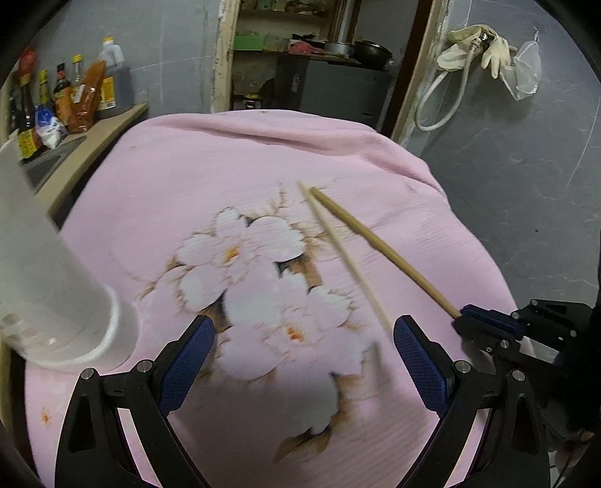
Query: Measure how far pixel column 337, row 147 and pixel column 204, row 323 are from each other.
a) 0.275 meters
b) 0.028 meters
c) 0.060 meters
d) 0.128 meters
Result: a) 0.275 meters
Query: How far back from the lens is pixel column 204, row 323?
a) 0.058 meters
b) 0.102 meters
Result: b) 0.102 meters
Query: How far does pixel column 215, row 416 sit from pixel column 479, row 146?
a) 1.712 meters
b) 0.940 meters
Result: b) 0.940 meters
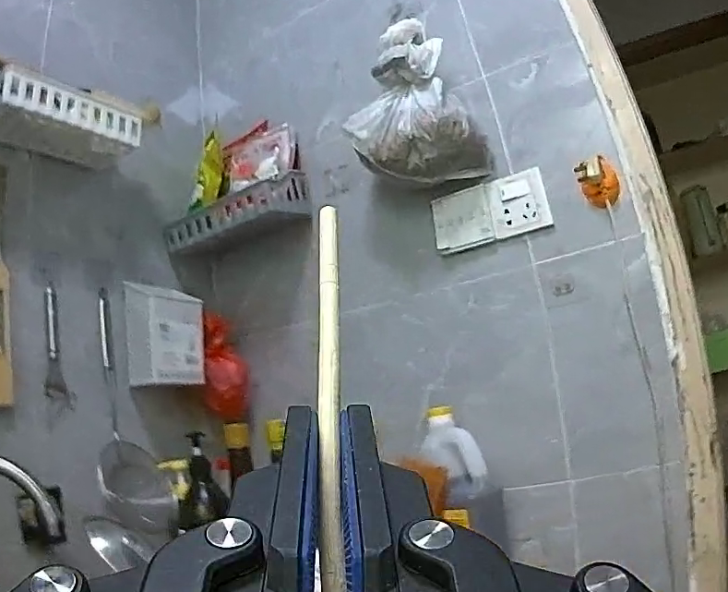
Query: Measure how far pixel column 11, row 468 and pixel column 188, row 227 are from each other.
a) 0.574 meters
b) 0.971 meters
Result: a) 0.574 meters
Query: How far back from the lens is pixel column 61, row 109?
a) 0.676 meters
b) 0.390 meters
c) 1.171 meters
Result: a) 0.676 meters
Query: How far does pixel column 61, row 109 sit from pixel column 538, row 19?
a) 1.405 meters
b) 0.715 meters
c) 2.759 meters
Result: b) 0.715 meters
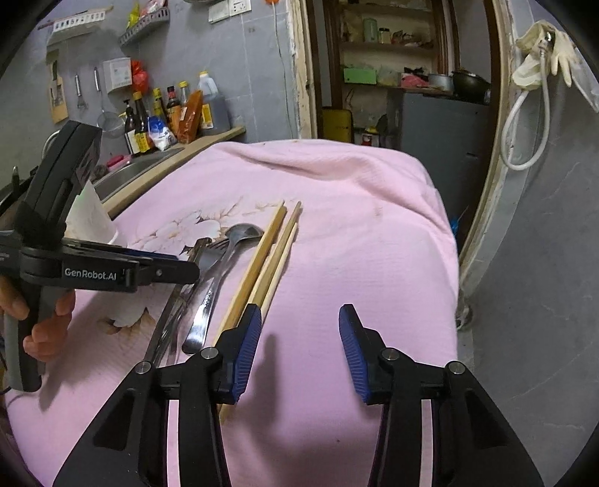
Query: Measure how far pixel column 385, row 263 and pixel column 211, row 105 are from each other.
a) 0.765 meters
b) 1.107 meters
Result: a) 0.765 meters
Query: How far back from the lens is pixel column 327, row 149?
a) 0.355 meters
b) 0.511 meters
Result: a) 0.355 meters
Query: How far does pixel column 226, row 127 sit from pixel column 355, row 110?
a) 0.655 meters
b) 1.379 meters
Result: b) 1.379 meters
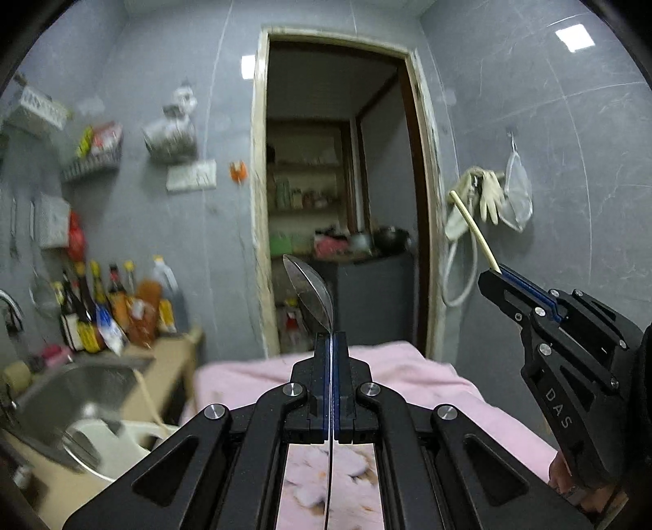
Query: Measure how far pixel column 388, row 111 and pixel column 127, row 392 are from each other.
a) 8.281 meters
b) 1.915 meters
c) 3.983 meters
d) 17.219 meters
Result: b) 1.915 meters
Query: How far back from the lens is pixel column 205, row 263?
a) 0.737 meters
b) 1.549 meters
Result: a) 0.737 meters
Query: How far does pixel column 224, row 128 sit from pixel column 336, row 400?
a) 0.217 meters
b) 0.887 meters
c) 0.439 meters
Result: b) 0.887 meters
